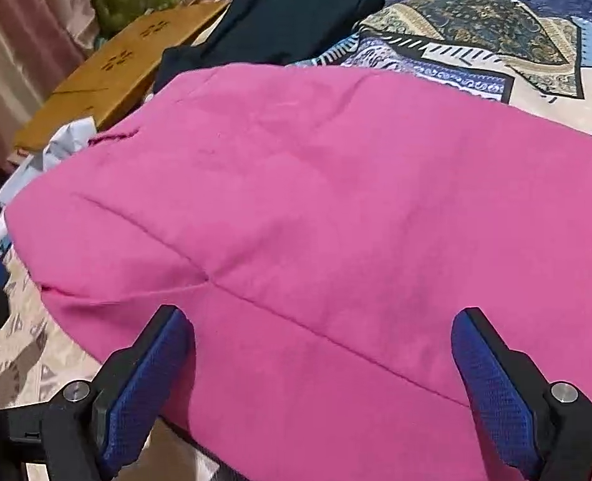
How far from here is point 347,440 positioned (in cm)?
9.3

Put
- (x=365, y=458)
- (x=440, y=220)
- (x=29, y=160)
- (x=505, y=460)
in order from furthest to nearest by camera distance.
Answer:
(x=29, y=160), (x=440, y=220), (x=365, y=458), (x=505, y=460)

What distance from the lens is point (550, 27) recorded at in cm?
31.7

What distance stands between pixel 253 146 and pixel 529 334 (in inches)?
5.36

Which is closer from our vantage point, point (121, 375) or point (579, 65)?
point (121, 375)

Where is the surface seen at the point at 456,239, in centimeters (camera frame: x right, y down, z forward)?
(5.7, 0.0, 12.9)

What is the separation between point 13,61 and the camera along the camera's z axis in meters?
1.172

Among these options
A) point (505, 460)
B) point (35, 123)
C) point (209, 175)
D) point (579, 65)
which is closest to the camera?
point (505, 460)

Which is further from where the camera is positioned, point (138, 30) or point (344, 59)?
point (138, 30)

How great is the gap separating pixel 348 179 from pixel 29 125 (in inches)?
33.18

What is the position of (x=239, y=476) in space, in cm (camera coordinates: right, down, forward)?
(-1.7, 6.7, 9.4)

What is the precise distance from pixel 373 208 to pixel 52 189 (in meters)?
0.160

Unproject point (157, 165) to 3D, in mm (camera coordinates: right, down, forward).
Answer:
(-63, -33, 166)

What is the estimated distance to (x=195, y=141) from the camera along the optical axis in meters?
0.178

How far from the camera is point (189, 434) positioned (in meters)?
0.101

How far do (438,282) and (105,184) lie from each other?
0.474 ft

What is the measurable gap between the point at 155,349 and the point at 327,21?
380 mm

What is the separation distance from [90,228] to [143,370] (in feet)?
0.278

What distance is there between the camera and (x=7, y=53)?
1138mm

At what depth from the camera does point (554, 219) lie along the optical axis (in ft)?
0.455

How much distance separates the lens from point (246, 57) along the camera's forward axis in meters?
0.387

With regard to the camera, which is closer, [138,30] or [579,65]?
[579,65]

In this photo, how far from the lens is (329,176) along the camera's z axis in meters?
0.150
